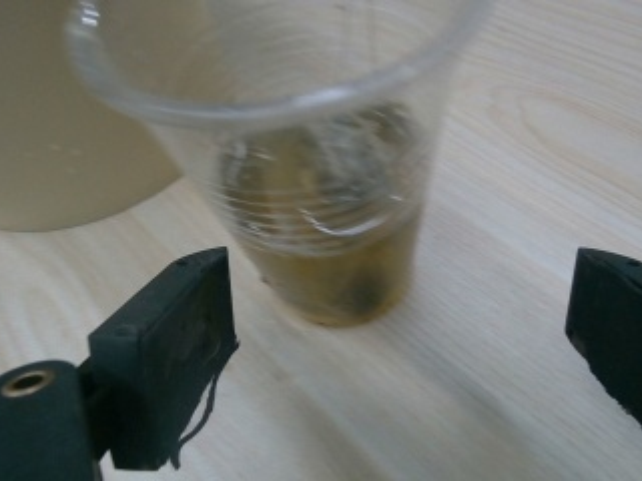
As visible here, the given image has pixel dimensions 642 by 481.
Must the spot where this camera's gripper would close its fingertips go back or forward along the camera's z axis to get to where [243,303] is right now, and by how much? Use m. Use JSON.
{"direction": "forward", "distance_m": 0.035}

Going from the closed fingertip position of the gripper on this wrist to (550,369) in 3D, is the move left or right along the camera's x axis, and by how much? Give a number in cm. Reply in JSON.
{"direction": "right", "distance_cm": 4.7}

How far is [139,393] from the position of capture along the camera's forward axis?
0.218 ft

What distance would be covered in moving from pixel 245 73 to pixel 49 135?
0.102 meters

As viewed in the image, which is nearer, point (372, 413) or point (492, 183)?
point (372, 413)

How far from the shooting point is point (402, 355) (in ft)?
0.422

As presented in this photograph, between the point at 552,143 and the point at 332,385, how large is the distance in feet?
0.416

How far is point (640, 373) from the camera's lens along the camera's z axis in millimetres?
70

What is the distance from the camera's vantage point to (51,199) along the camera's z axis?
163 millimetres

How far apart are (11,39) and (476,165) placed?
0.495ft

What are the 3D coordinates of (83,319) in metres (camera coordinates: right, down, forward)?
(-0.078, 0.026, 0.152)

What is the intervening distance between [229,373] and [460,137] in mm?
125

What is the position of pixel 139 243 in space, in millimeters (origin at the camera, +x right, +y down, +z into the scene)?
(-66, 1, 167)

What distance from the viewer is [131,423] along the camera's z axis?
2.68 inches

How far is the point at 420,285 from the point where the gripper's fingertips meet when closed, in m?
0.033

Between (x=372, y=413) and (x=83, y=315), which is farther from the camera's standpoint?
(x=83, y=315)

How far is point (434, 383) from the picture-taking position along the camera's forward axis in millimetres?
122

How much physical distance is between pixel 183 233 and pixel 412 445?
10.8 cm

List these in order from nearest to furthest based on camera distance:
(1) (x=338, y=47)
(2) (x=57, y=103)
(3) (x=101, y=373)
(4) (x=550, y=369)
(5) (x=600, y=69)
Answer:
(3) (x=101, y=373), (4) (x=550, y=369), (2) (x=57, y=103), (5) (x=600, y=69), (1) (x=338, y=47)

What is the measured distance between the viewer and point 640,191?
0.484 feet

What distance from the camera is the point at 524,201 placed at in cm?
15.3

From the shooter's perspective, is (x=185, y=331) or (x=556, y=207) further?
(x=556, y=207)

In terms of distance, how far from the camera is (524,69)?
193 millimetres

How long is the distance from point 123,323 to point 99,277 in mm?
105

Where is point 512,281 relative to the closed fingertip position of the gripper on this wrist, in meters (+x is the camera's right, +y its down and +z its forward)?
(0.043, 0.007, 0.025)

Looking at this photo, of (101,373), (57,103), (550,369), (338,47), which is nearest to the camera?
(101,373)

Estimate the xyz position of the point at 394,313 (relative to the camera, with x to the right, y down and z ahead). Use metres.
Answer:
(0.023, 0.023, 0.136)
